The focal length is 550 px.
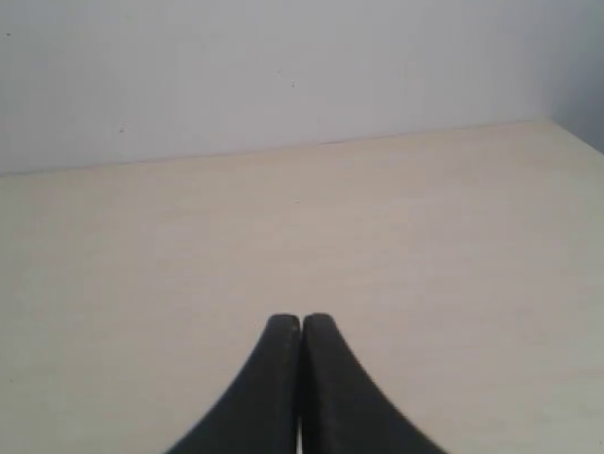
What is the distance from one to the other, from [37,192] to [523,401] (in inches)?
20.42

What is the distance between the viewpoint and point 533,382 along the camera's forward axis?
0.36 m

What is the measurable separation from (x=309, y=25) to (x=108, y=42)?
8.49 inches

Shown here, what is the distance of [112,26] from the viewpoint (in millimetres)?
574

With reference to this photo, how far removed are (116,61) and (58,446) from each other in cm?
40.8

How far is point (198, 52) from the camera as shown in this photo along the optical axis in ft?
1.97

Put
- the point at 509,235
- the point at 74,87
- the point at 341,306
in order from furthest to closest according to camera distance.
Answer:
the point at 74,87 > the point at 509,235 > the point at 341,306

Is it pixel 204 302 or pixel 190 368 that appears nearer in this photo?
pixel 190 368

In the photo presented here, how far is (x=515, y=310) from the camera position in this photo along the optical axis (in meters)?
0.42

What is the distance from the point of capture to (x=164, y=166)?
648 millimetres

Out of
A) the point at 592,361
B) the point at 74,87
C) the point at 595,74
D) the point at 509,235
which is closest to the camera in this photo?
the point at 592,361

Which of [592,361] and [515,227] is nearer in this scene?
[592,361]

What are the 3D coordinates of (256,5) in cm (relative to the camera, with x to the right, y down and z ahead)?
(-4.8, -23.5, 57.7)

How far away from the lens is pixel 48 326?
1.387 ft

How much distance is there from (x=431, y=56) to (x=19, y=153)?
1.612ft

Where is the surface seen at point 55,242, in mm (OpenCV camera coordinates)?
(-231, 14, 522)

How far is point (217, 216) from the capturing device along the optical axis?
0.55 metres

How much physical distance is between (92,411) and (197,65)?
38.9 cm

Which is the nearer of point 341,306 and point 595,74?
point 341,306

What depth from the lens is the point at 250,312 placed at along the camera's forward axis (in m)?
0.43

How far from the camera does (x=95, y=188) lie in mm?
613

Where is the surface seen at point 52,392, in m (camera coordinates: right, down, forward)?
(-0.163, 0.108, 0.369)

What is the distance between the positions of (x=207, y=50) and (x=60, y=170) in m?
0.23
